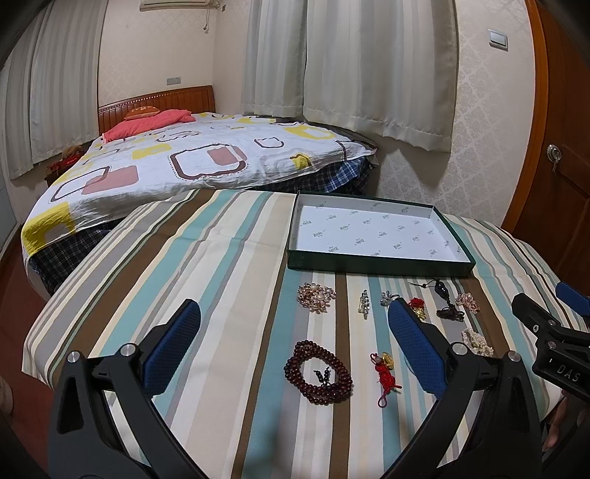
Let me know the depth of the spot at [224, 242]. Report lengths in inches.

14.5 inches.

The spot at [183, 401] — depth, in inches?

6.2 inches.

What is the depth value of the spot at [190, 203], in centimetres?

49.2 centimetres.

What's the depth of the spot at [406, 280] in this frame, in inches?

12.4 inches.

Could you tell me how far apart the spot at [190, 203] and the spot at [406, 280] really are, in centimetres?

47.8 centimetres.

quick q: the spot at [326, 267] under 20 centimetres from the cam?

No.

